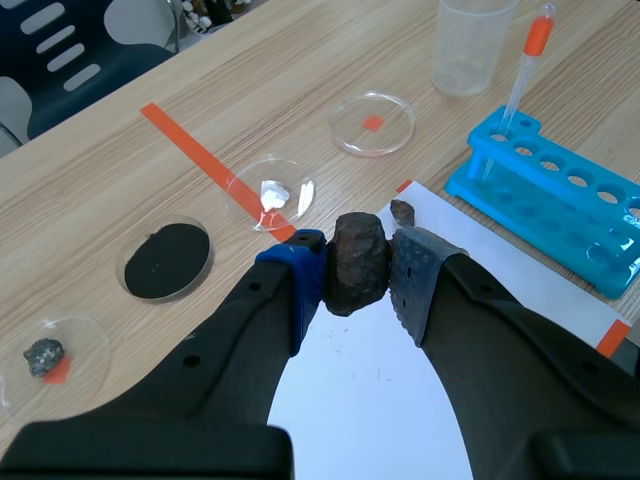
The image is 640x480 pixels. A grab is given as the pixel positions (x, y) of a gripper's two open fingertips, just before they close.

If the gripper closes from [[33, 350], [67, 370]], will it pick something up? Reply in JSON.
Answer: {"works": true}

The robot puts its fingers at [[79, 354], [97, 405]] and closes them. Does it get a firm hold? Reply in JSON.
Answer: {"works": false, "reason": "misses"}

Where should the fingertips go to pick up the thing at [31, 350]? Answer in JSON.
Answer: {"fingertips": [[27, 367], [77, 348]]}

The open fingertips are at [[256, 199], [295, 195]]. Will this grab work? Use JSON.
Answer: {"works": true}

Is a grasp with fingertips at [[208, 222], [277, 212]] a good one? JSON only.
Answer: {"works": false, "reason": "slips"}

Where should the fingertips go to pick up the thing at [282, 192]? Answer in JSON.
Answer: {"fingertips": [[251, 206], [299, 191]]}

